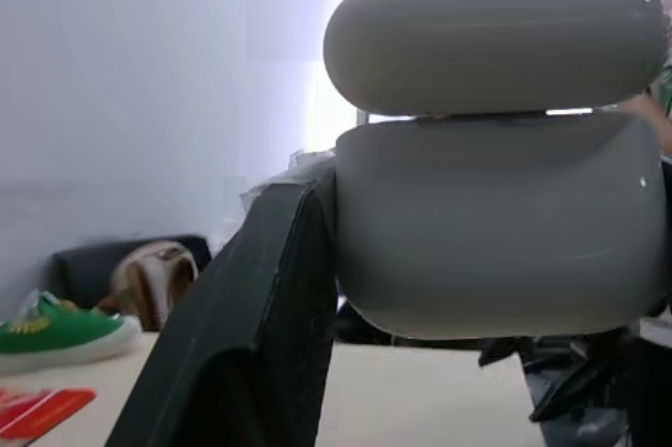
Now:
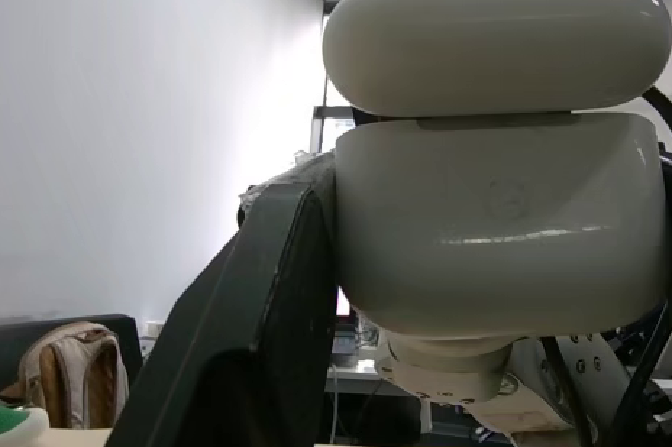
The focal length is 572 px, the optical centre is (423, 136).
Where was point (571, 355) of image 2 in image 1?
hidden
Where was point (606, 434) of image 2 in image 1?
moved
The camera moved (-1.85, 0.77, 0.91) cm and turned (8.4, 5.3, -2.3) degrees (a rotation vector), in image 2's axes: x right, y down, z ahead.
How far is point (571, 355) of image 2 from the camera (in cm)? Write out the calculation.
Match in image 1: hidden, so can't triangulate
Depth ~ 23.3 cm
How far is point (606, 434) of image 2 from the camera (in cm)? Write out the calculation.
Match in image 1: it moved, so can't triangulate
Depth ~ 22.8 cm
